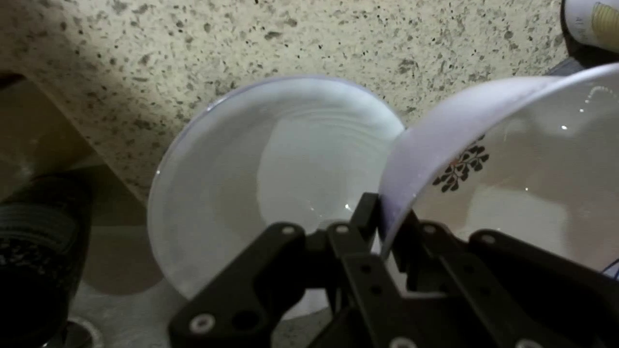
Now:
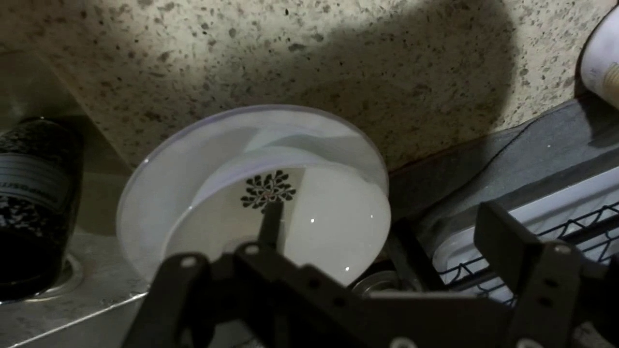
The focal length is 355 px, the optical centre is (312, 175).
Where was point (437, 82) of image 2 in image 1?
[422, 56]
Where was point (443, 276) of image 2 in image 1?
hidden
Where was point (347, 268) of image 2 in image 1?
hidden
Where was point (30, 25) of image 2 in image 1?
[15, 43]
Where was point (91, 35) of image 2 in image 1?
[72, 45]
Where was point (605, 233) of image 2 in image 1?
out of view
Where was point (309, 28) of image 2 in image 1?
[281, 14]
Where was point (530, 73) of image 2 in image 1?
[515, 35]
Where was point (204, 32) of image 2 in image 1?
[179, 30]
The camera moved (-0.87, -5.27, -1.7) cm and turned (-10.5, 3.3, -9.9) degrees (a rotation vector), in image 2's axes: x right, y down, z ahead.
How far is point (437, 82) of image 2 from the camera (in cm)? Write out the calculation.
Match in image 1: (422, 56)
Lens distortion: small
Corrected for the turn = (422, 56) rotated by (10.5, -3.3, 9.9) degrees = (433, 2)
Disparity in y = 2 - 82 = -80 px
Pixels from centre = 2 - 175 = -173 px
Depth = (focal length * move down - pixels from centre * move ahead) / disparity = (355 * (-5.27) - (-173) * (-1.7)) / (-80) = (-1870.85 - 294.1) / (-80) = -2164.95 / (-80) = 27.1 cm
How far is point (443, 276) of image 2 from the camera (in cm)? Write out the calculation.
Match in image 1: hidden, so can't triangulate
Depth by eye ≈ 32.2 cm
